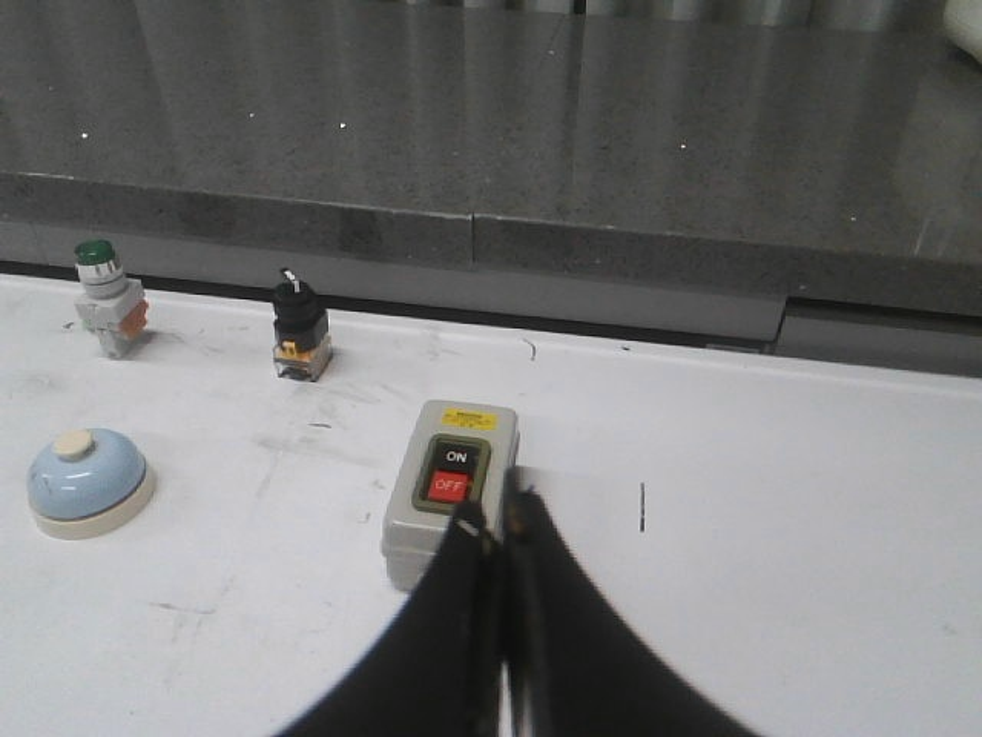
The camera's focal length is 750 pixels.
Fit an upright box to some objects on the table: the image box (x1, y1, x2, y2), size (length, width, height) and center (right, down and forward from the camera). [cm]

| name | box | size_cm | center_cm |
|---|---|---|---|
| light blue round button | [28, 428, 147, 521] | [5.5, 3.7, 4.2] | [-21.7, 6.3, 41.3] |

